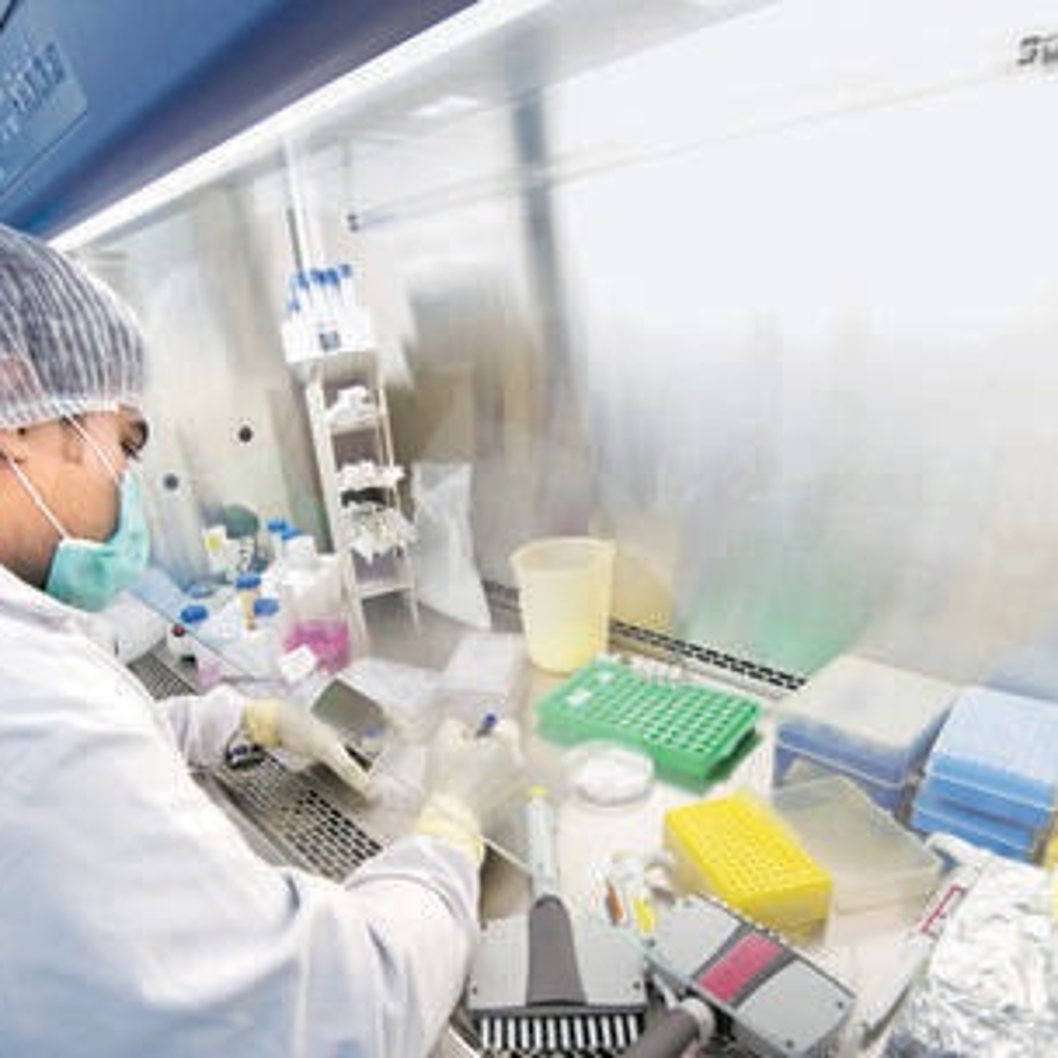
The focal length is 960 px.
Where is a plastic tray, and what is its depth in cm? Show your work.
Pixel: (652, 718)
Opposite edges: (544, 697), (746, 739)
Span in pixels = √((746 − 544)² + (739 − 697)²) = 206 px
Real span ≈ 17.8 cm
Distance from the camera = focal length × real span / span in pixels = 960 × 17.8 / 206 = 83.0 cm
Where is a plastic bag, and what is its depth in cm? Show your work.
Pixel: (447, 544)
Opposite edges: (433, 464), (461, 621)
Span in pixels = √((461 − 433)² + (621 − 464)²) = 159 px
Real span ≈ 18.3 cm
Distance from the camera = focal length × real span / span in pixels = 960 × 18.3 / 159 = 110.5 cm
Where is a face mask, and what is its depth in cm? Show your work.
Pixel: (102, 558)
Opposite edges: (92, 610), (102, 450)
Span in pixels = √((102 − 92)² + (610 − 450)²) = 160 px
Real span ≈ 12.6 cm
Distance from the camera = focal length × real span / span in pixels = 960 × 12.6 / 160 = 75.6 cm
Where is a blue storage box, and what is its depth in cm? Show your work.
Pixel: (864, 725)
Opposite edges: (777, 729), (948, 711)
Span in pixels = √((948 − 777)² + (729 − 711)²) = 172 px
Real span ≈ 13.0 cm
Distance from the camera = focal length × real span / span in pixels = 960 × 13.0 / 172 = 72.6 cm
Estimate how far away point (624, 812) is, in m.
0.765
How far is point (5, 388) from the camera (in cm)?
67.1
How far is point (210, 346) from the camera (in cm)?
120.4
